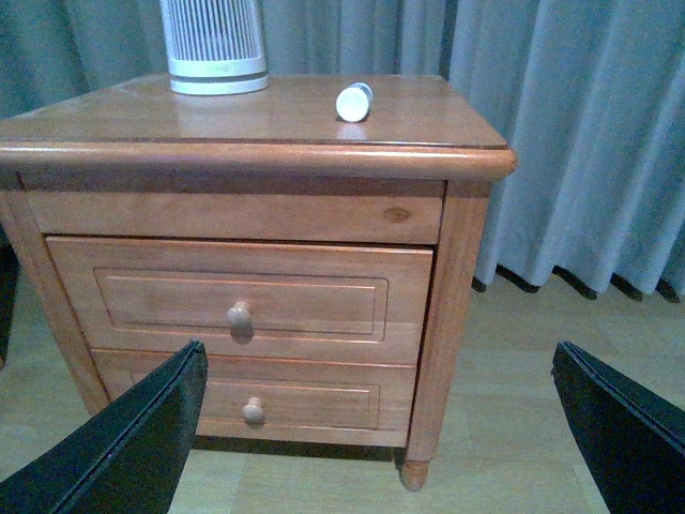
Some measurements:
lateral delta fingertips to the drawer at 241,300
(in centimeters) 11.1 centimeters left
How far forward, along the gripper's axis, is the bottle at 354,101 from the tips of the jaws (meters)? 0.322 meters
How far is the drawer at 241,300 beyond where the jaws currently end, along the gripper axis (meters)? 0.277 meters
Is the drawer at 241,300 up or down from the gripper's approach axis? down
